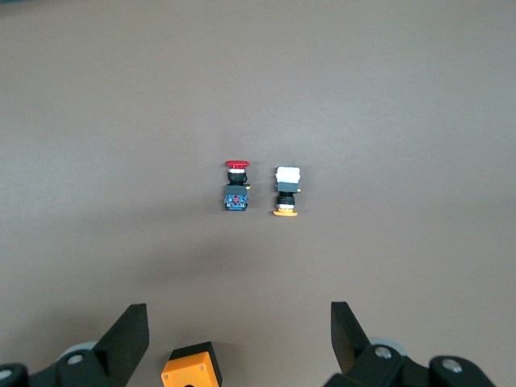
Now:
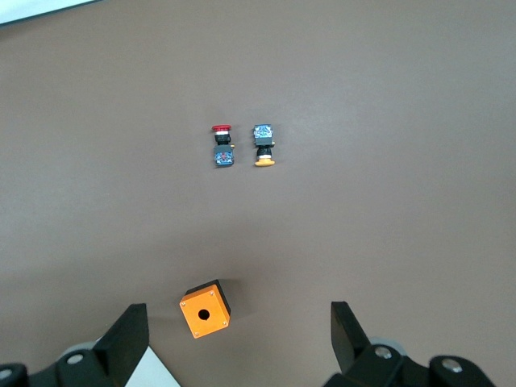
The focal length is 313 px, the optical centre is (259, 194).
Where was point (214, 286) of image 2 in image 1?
[206, 354]
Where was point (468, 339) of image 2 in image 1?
out of view
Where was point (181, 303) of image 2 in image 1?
[164, 374]
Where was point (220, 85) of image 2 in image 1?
[241, 110]
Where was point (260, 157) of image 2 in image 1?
[281, 206]
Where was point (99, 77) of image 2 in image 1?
[94, 83]
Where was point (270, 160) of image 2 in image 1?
[292, 211]
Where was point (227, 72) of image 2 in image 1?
[252, 95]
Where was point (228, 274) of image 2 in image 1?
[224, 337]
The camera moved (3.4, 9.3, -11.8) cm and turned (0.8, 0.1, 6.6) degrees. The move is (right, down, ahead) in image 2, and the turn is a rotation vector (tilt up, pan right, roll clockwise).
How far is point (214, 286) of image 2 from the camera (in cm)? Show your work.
In image 1: (206, 354)
Lens distortion: small
Without the rotation = (206, 354) rotated by (-0.8, -0.1, -6.6) degrees = (224, 365)
Disparity in y = 365 - 286 = 79 px
Pixels from centre = 365 - 194 = 171 px
Depth = (focal length * move down - pixels from centre * move ahead) / disparity = (313 * 9.3 - 171 * (-11.8)) / 79 = (2910.9 - (-2017.8)) / 79 = 4928.7 / 79 = 62.4 cm
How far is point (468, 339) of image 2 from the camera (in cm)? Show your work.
In image 1: out of view, so can't triangulate
Depth: about 66.2 cm
